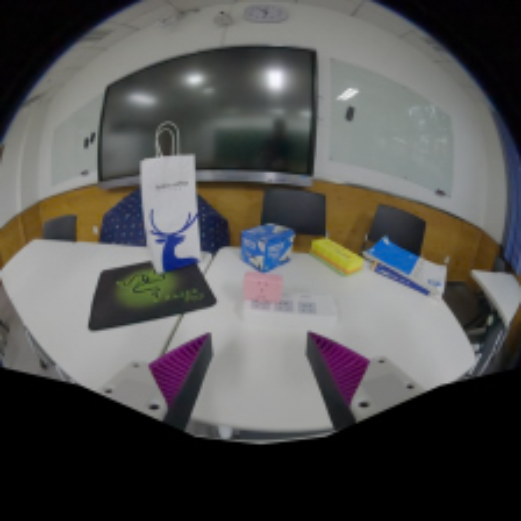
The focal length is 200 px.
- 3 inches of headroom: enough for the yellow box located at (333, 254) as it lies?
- yes
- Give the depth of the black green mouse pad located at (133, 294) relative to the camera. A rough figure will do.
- 15 inches
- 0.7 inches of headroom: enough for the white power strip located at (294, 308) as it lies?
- no
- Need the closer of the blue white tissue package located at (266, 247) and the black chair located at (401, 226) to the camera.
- the blue white tissue package
